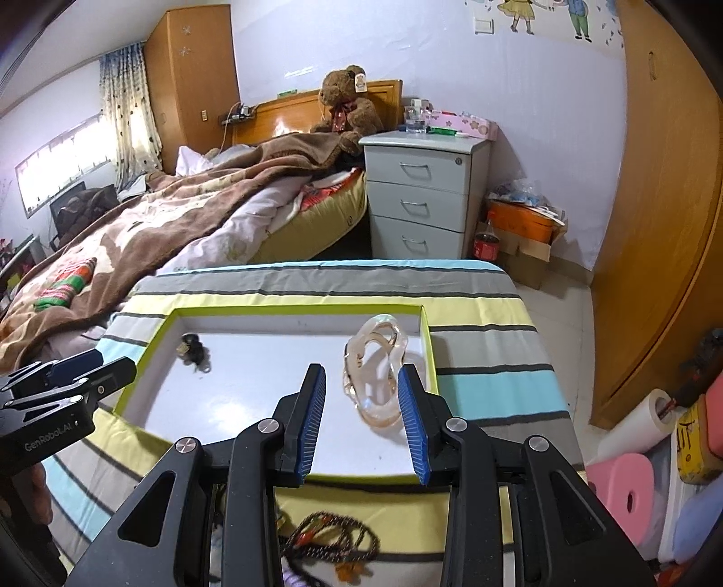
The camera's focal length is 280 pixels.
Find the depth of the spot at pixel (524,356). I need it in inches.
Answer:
I'd estimate 9.0 inches.
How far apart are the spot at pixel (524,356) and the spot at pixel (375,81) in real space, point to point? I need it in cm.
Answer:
Straight line: 138.0 centimeters.
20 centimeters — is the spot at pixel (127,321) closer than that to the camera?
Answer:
No.
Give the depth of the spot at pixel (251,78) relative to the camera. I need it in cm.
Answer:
It's 147.7 centimeters away.
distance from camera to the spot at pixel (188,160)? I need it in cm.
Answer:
The camera is 152.6 centimeters from the spot at pixel (188,160).
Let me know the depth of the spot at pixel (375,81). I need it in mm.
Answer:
Maybe 1027 millimeters.
